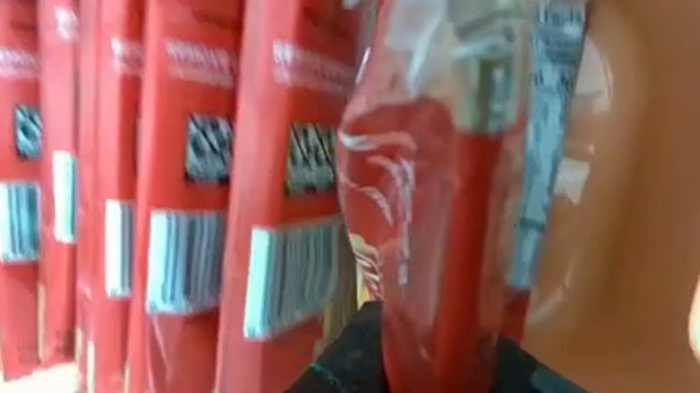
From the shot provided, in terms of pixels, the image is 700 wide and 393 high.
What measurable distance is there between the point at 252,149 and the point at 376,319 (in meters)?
0.050

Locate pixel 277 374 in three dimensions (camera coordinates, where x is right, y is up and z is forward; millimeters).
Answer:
(-18, -44, 124)

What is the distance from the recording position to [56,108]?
15.6 centimetres

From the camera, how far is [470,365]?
61mm

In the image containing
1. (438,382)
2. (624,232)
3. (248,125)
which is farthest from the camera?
(624,232)

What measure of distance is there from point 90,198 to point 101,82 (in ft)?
0.111

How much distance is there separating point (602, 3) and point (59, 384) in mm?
236

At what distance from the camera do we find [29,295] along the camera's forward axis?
173mm

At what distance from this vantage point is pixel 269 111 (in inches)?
4.56

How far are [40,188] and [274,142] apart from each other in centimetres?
9.9

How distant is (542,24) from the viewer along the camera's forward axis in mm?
197

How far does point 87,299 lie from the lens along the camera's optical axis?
0.503 feet

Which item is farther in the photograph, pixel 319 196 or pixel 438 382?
pixel 319 196

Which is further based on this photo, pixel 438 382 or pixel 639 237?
pixel 639 237

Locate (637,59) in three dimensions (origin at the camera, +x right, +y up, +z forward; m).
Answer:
(0.105, 0.050, 0.190)

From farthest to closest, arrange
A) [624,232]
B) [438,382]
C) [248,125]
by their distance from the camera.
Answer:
[624,232] > [248,125] > [438,382]

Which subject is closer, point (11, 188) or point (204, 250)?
point (204, 250)

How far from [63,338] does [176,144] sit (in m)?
0.086

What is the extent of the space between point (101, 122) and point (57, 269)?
57 mm

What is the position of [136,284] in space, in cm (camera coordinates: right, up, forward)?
(-5.7, -2.4, 13.5)

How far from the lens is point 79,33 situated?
0.485 ft

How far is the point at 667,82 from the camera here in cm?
17.4

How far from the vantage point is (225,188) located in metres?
0.135
